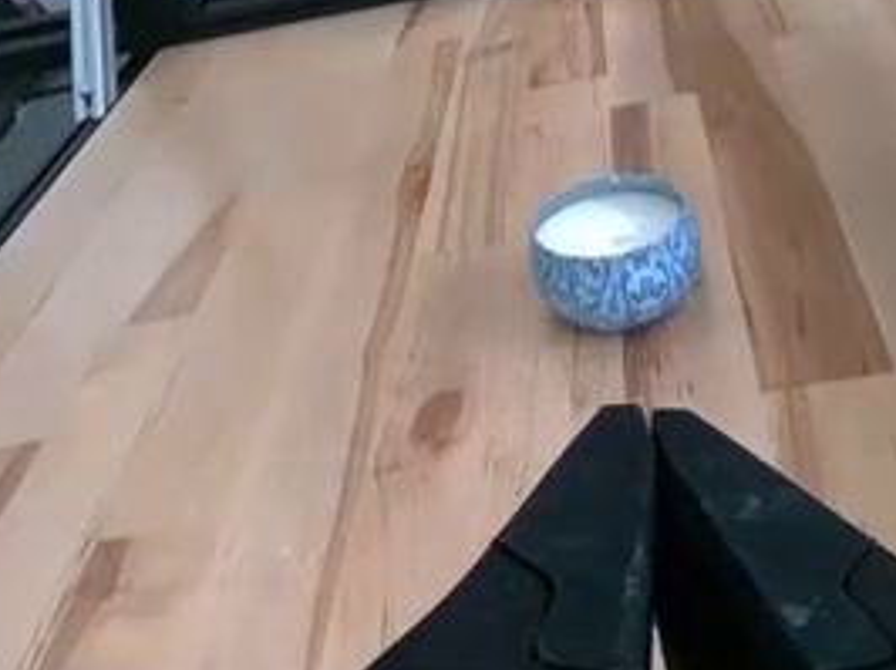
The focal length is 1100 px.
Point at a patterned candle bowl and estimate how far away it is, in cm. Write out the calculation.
Location: (618, 237)
Endpoints: (530, 254), (698, 254)
Size in the image = 698 - 530 = 168 px
Physical size ≈ 6.0 cm
Depth = focal length * physical size / size in the image = 1100 * 6.0 / 168 = 39.3 cm
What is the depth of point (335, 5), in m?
0.761
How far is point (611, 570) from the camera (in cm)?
7.0
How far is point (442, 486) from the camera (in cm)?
35.0
